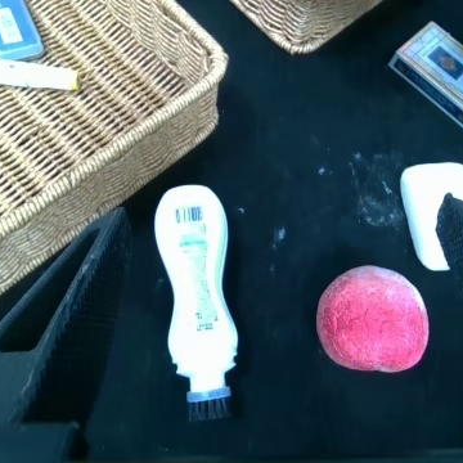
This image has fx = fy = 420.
1. If the red peach and the white brush-tipped bottle at (x=197, y=290) swapped places, on which side of the white brush-tipped bottle at (x=197, y=290) would the red peach then be in the image, left or right?
left
2. To guard the white brush-tipped bottle at (x=197, y=290) against a sideways collision with the red peach, on which side of the white brush-tipped bottle at (x=197, y=290) should a bumper go, left or right?
right
